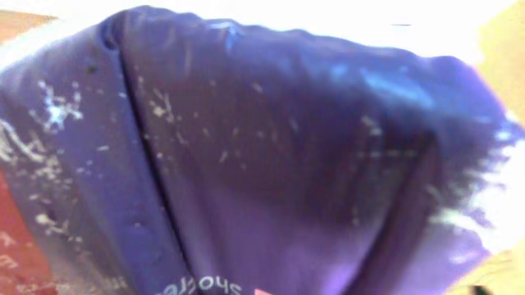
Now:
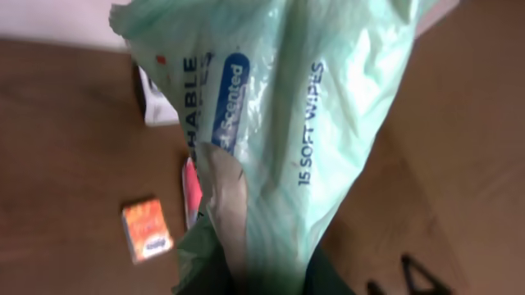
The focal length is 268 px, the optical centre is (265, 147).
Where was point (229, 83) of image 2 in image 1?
moved
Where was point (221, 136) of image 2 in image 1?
moved
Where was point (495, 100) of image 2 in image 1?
out of view
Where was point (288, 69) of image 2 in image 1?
moved
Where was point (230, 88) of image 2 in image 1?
moved
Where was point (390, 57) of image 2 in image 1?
moved
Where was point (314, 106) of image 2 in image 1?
moved
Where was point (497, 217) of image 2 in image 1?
out of view
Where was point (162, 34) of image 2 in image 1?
moved
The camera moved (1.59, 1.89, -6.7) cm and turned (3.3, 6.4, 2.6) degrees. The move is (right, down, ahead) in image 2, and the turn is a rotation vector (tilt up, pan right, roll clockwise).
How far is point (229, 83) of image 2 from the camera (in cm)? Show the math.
Same point in image 1: it moved, so can't triangulate
Depth by eye ≈ 6.7 cm
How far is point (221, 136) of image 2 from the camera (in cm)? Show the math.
Same point in image 1: it moved, so can't triangulate
Depth by eye ≈ 6.8 cm
